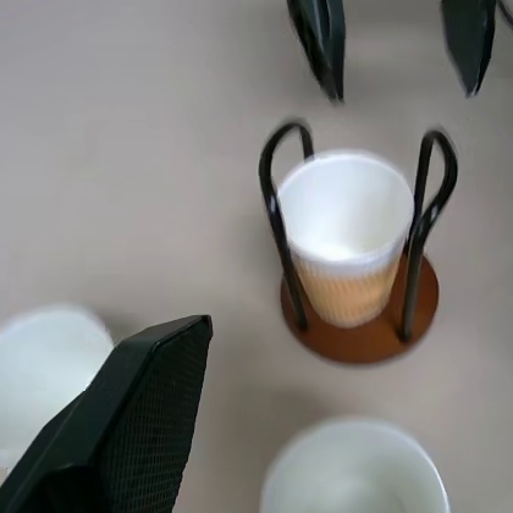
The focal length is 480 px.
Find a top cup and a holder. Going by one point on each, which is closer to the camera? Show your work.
Top cup: pixel (346, 200), depth ≈ 27.5 cm
Holder: pixel (386, 336), depth ≈ 30.6 cm
Depths: 27.5 < 30.6
Closer to the camera: top cup
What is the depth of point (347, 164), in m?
0.262
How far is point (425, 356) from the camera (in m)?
0.305
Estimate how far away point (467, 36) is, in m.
0.223
